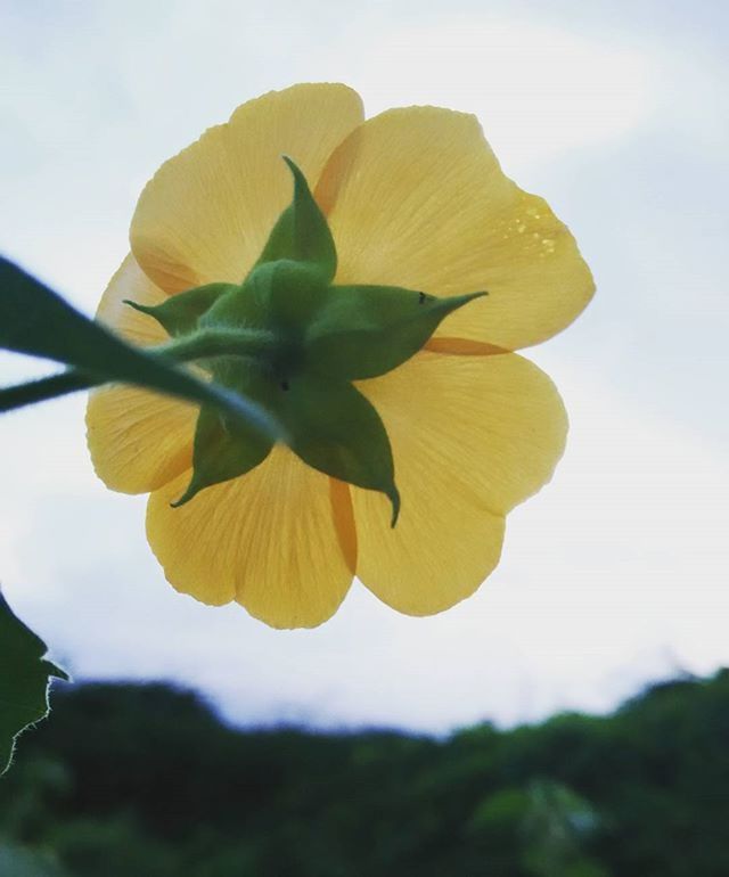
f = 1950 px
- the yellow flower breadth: 2 in.
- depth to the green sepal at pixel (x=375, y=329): 6 in.
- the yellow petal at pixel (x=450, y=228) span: 1 in.
